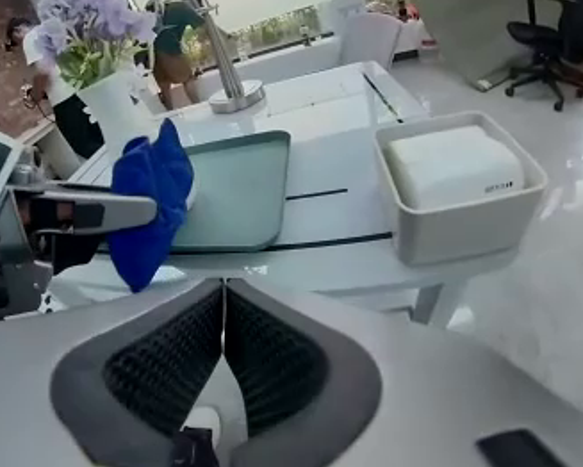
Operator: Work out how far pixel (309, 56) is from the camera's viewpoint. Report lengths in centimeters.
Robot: 248.7
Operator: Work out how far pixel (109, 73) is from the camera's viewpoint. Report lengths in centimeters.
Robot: 20.5
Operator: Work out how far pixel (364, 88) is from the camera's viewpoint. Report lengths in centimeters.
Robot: 51.2
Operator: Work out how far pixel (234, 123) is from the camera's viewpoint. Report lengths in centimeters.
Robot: 53.4
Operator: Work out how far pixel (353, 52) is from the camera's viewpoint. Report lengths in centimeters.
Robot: 88.9
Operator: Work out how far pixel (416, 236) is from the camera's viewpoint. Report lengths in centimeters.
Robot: 22.0
